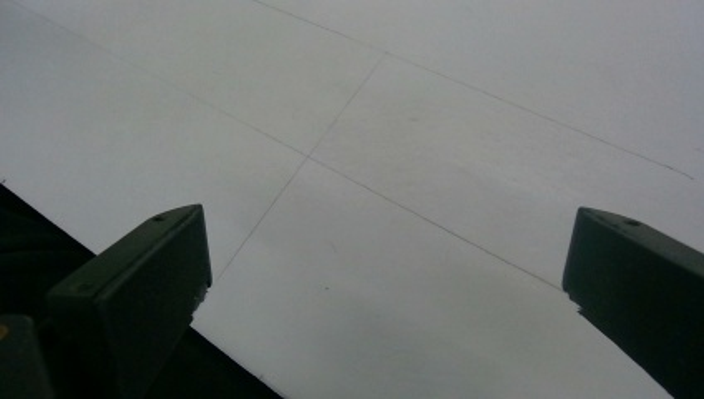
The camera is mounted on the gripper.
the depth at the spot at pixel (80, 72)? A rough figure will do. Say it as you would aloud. Ten inches.
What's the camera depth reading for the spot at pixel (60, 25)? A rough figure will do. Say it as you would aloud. Eleven inches.
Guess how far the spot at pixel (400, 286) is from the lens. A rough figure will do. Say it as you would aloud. Seven inches.
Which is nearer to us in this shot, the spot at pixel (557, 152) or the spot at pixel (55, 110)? The spot at pixel (557, 152).
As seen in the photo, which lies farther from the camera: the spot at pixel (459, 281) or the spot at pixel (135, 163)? The spot at pixel (135, 163).
